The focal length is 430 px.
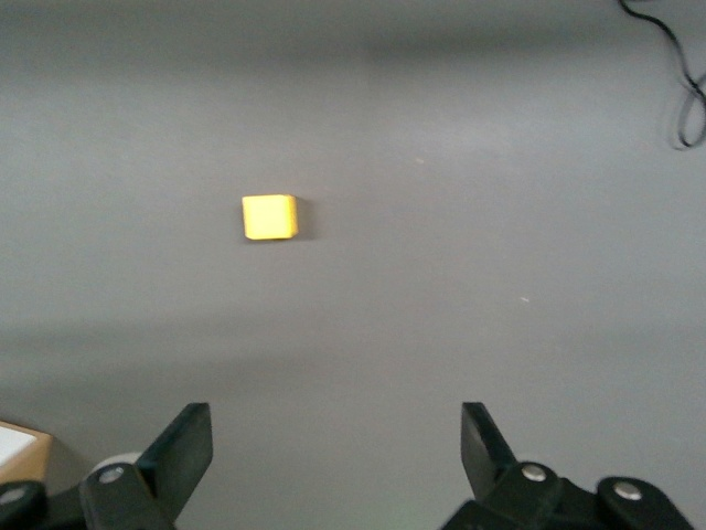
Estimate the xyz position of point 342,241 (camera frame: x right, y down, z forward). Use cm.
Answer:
(-1.8, -3.3, 56.3)

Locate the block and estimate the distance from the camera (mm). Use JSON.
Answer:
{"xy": [268, 216], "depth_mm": 510}

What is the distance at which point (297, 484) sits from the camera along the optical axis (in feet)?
2.060

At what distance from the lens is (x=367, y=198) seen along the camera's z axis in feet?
1.811

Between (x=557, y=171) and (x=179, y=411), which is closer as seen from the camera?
(x=557, y=171)

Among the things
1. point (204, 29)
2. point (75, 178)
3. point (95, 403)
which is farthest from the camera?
point (95, 403)

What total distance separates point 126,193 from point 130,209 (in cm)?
2.0

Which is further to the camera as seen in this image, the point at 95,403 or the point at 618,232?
the point at 95,403

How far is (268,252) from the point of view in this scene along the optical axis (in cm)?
56.6

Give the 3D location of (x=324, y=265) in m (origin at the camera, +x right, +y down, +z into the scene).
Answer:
(-0.041, -0.001, 0.569)

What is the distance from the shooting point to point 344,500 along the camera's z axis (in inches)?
24.91

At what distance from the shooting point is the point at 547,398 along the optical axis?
602 mm

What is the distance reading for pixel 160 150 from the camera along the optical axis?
54.2 cm

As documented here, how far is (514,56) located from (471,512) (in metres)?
0.559

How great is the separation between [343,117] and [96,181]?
33.0cm

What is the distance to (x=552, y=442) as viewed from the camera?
24.19 inches

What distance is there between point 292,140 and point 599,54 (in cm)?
39.2

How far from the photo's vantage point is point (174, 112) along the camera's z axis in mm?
533
